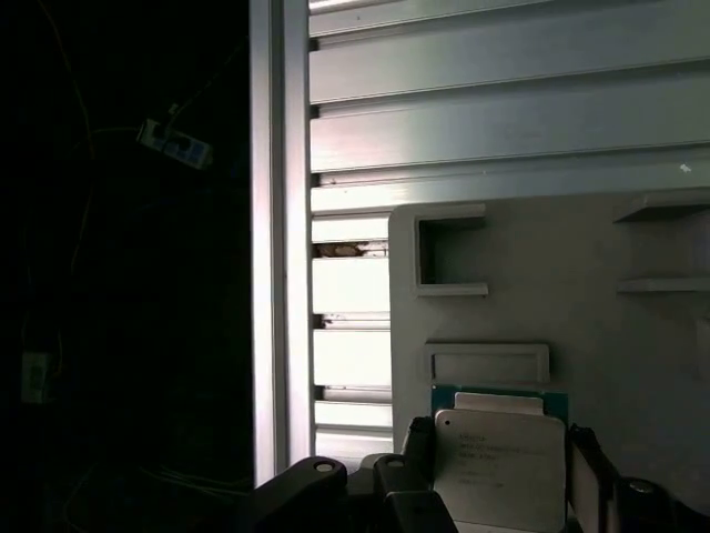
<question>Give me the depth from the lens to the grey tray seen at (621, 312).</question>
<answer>8.1 inches</answer>
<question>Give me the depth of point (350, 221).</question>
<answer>9.7 inches</answer>
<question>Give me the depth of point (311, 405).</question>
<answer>9.7 inches</answer>
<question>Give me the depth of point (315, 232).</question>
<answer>9.8 inches</answer>
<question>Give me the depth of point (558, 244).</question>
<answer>8.4 inches</answer>
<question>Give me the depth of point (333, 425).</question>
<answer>9.6 inches</answer>
